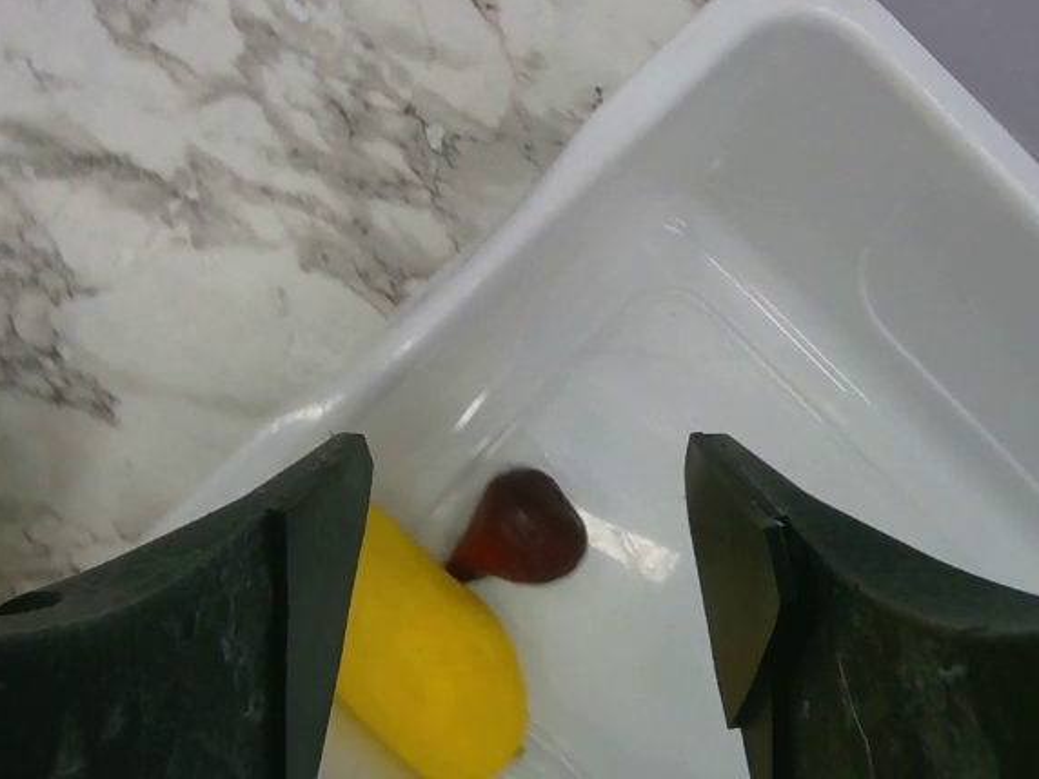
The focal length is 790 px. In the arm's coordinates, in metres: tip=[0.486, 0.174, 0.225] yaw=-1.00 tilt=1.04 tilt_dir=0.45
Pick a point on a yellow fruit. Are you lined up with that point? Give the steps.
Yellow fruit: pixel (427, 687)
Where the gripper would land if lowered vertically: (455, 460)
Offset right in the picture ≈ -0.013 m
Offset up in the picture ≈ -0.081 m
Picture right, in the arm's axes = (cos(yaw), sin(yaw)) = (cos(-1.00), sin(-1.00)) = (0.540, -0.841)
Picture up, in the arm's axes = (-sin(yaw), cos(yaw)) = (0.841, 0.540)
Move = offset right × picture right + offset up × picture up = -0.013 × (0.540, -0.841) + (-0.081) × (0.841, 0.540) = (-0.075, -0.033) m
New position = tip + move = (0.486, 0.174) + (-0.075, -0.033) = (0.411, 0.141) m
Distance to move = √((-0.075)² + (-0.033)²) = 0.082 m
Lined up (within 0.02 m)? 0.082 ≥ 0.02, so no
